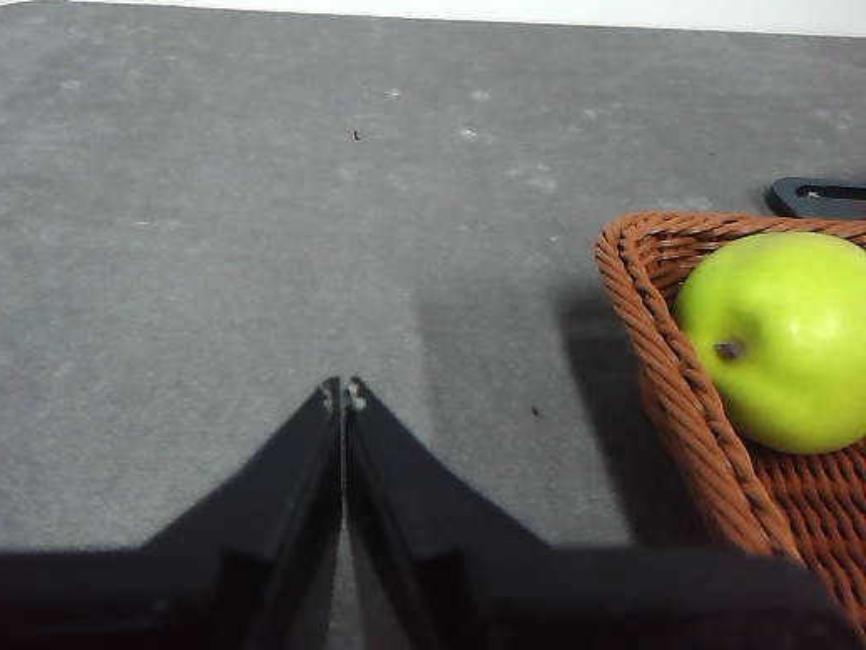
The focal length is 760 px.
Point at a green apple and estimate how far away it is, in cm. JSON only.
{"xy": [771, 311], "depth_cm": 23.3}
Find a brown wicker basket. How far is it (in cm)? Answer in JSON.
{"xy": [804, 528], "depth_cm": 24.2}
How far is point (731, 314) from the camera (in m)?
0.241
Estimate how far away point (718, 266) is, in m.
0.255
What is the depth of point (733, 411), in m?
0.243
